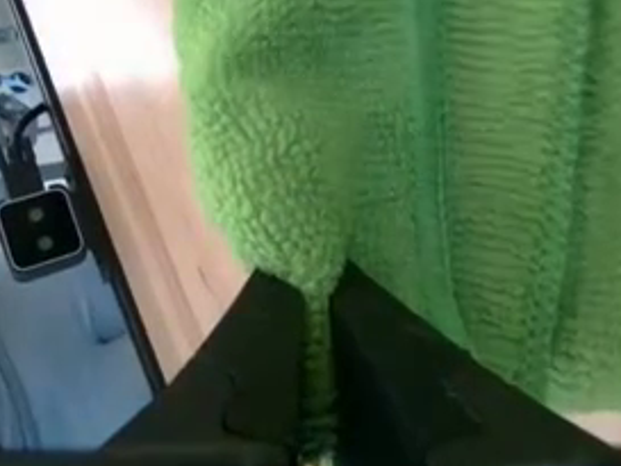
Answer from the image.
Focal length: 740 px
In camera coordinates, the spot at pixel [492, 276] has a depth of 5.1 in.
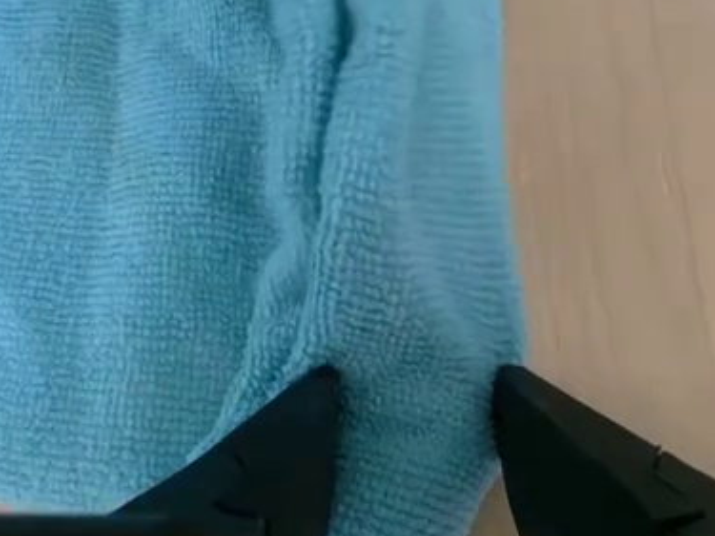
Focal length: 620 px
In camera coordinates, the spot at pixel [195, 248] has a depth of 4.8 in.
